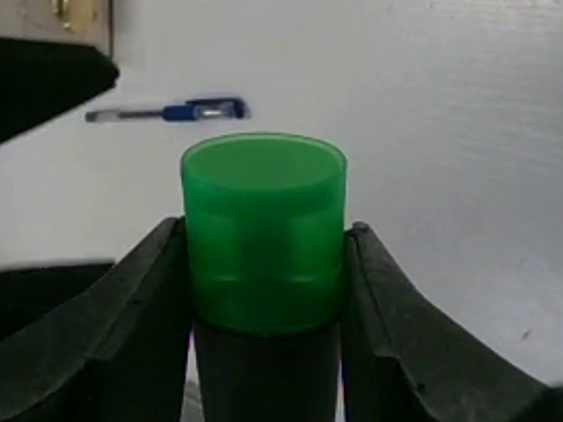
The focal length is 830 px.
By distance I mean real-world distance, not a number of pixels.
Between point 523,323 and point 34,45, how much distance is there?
0.277 meters

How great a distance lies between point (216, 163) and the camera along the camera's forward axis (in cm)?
13.1

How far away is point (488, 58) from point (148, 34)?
0.784 feet

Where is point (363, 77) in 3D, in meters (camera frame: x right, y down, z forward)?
(0.042, -0.069, 0.422)

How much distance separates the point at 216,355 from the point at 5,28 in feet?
1.796

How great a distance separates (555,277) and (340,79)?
14.7 cm

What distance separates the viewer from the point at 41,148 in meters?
0.633

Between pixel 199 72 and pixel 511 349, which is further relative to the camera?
pixel 199 72

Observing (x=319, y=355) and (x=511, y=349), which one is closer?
(x=319, y=355)

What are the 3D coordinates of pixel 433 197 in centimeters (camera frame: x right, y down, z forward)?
(7.5, -0.7, 41.0)

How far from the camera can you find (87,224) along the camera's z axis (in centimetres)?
61.1

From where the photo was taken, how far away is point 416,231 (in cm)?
42.1

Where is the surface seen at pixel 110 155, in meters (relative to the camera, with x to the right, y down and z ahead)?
(-0.118, -0.040, 0.576)

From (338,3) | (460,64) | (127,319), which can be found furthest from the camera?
(338,3)

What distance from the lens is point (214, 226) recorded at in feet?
0.423

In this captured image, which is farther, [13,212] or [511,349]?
[13,212]

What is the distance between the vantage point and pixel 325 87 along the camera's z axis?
1.442ft

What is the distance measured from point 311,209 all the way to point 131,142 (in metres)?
0.445

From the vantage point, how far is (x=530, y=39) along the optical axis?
358 mm

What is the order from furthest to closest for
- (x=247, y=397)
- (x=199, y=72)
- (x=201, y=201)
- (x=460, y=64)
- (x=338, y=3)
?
1. (x=199, y=72)
2. (x=338, y=3)
3. (x=460, y=64)
4. (x=247, y=397)
5. (x=201, y=201)

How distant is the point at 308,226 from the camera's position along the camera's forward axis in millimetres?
129

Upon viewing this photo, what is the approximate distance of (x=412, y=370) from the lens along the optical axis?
0.083m

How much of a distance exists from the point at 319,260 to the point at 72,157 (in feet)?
1.642
